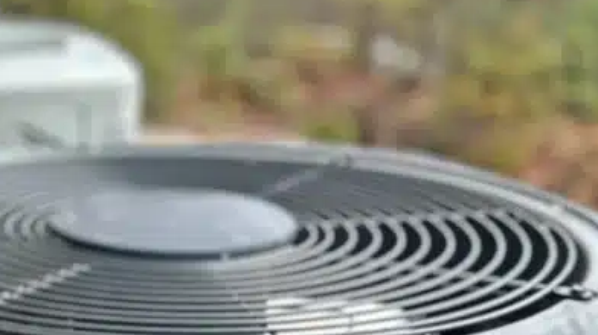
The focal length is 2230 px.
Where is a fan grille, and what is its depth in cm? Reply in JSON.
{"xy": [197, 299], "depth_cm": 151.2}
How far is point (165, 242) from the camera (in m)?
1.614
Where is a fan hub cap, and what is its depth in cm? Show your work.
Location: (176, 223)
Edges: (51, 220), (298, 227)
Size in pixels = sqrt((298 - 51)^2 + (227 - 220)^2) = 247 px
Real size ≈ 18.4 cm
Depth = focal length * real size / size in pixels = 2230 * 18.4 / 247 = 166.1 cm
